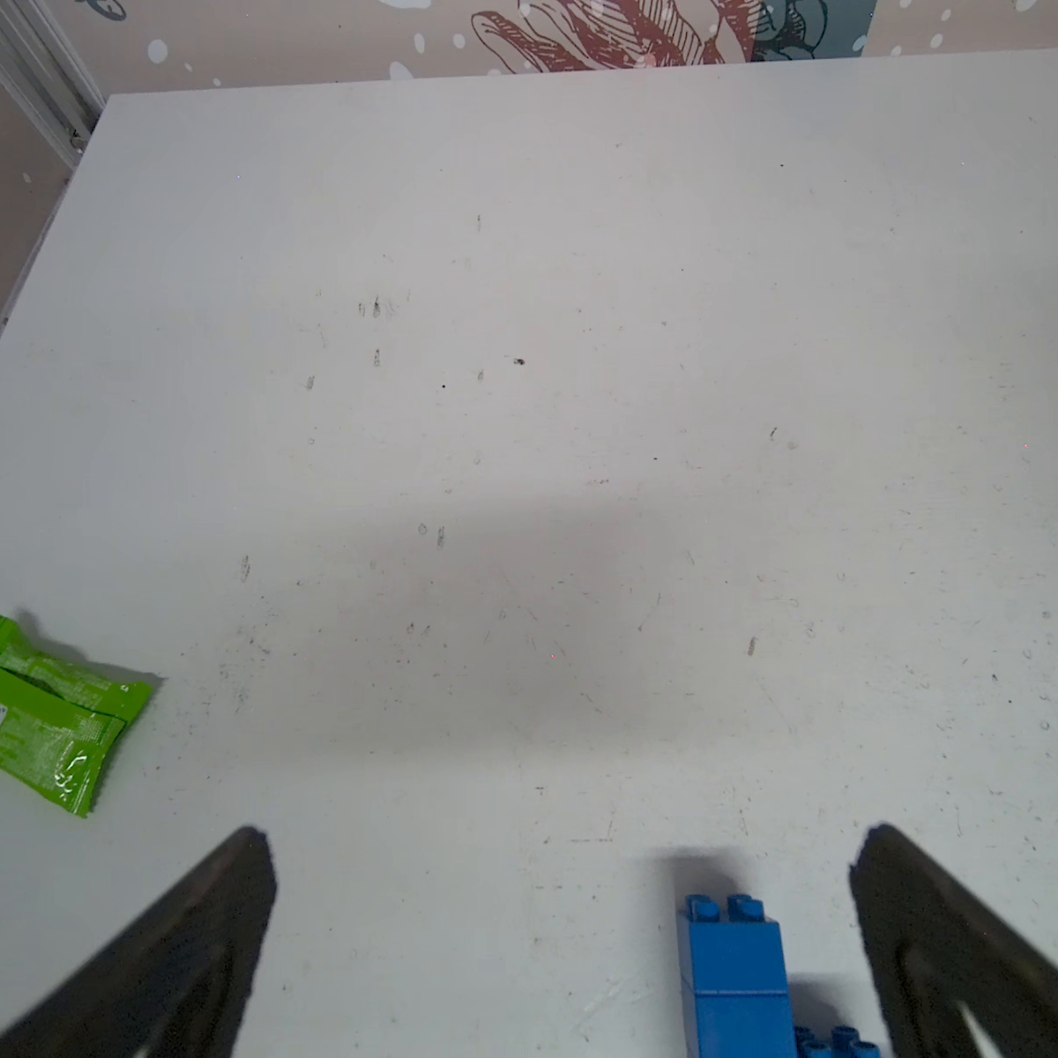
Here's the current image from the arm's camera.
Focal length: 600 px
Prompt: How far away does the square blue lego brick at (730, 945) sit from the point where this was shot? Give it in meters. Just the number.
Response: 0.203

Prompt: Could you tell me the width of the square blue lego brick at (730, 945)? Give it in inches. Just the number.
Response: 1.4

